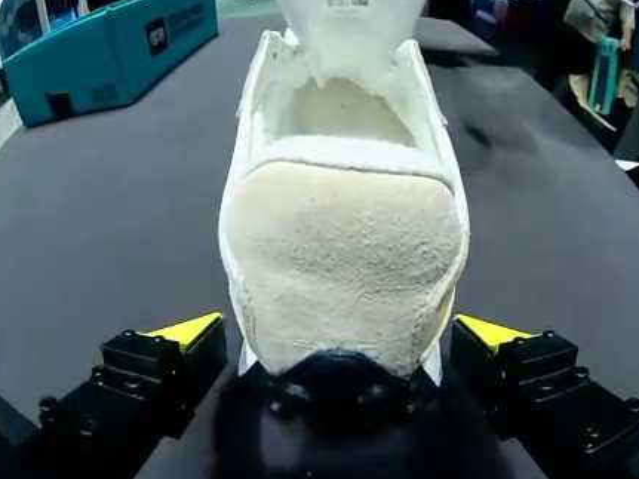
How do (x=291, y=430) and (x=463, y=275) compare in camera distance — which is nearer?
(x=291, y=430)

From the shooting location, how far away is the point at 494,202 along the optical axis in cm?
20.6

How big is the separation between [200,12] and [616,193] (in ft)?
2.306

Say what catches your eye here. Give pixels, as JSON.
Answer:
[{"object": "shoe", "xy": [343, 196]}]

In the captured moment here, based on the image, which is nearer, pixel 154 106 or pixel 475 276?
pixel 475 276

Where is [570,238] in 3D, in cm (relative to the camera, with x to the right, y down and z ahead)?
(18.5, 0.4, 17.9)

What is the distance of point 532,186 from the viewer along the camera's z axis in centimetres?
21.6

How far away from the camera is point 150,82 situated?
0.374m

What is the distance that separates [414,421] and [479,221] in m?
0.139

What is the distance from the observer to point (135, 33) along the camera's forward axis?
302mm

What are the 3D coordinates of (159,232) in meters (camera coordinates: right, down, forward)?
(-0.114, -0.003, 0.202)

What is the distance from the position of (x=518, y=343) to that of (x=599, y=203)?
0.242 meters

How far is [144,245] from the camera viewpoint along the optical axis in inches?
7.66

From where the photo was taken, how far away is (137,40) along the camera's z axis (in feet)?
1.022

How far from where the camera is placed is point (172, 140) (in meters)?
0.278

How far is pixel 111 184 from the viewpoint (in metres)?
0.239

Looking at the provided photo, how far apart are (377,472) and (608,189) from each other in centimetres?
31.9

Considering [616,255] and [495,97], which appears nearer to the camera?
[616,255]
